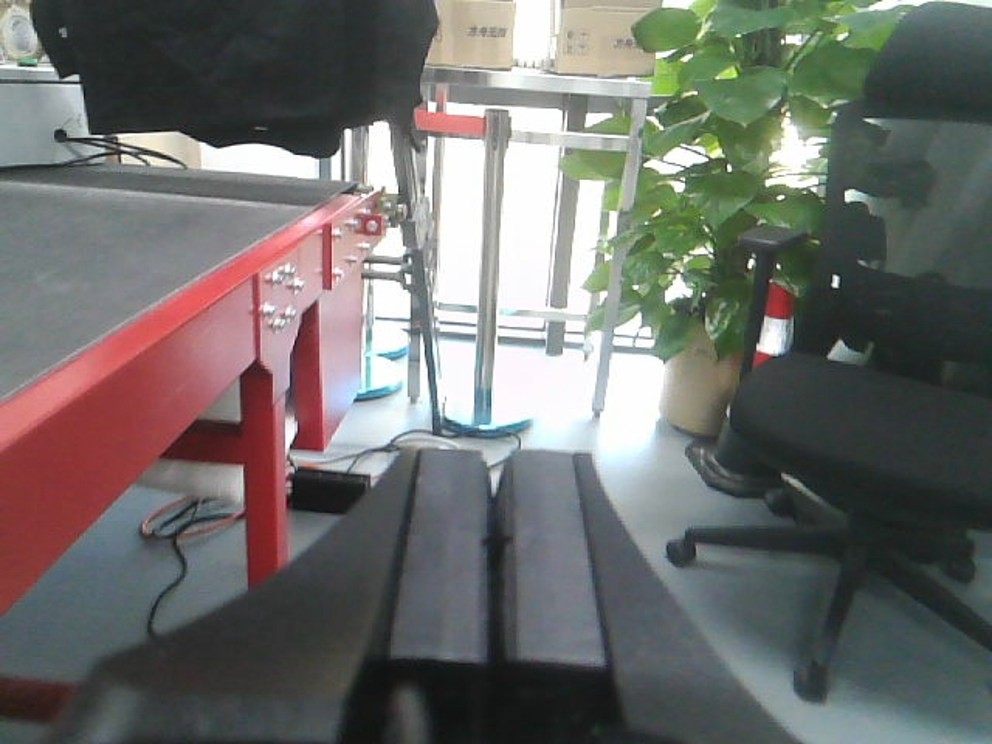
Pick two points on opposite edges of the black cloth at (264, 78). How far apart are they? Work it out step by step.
Physical size: about 46.3 cm
Endpoints: (81, 78), (419, 78)
Apparent size = 419 - 81 = 338 px
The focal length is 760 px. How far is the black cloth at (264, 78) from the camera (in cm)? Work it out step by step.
Depth = focal length * physical size / apparent size = 760 * 46.3 / 338 = 104.1 cm
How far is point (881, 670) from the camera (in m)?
1.341
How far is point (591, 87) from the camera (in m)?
1.968
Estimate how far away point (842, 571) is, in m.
1.408
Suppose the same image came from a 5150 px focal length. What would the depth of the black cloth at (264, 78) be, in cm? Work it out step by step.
Depth = focal length * physical size / apparent size = 5150 * 46.3 / 338 = 705.5 cm
